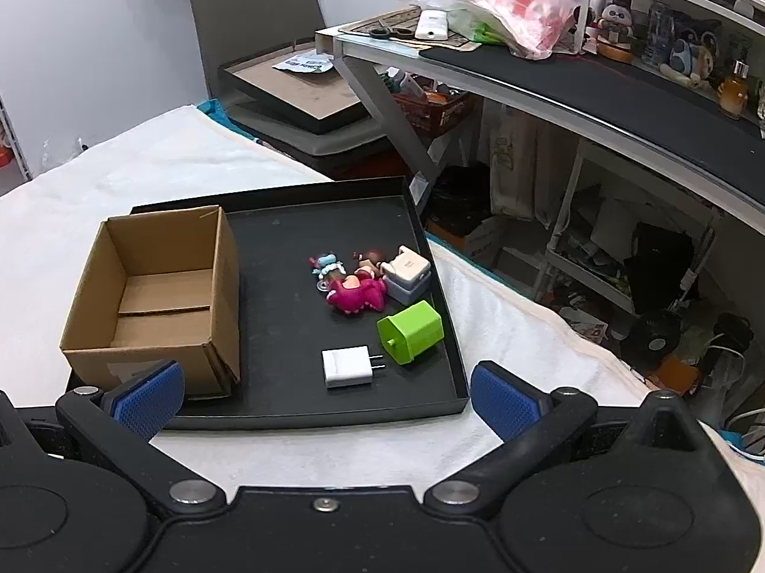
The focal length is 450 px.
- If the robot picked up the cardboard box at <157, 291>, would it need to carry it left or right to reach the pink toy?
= right
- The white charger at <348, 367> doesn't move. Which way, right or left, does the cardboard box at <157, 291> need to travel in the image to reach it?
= right
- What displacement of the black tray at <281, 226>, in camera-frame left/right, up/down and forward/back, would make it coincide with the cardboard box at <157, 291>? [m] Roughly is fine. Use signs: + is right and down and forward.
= [-0.15, +0.08, -0.09]
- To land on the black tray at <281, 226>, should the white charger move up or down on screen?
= up
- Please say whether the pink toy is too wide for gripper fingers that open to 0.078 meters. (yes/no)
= No
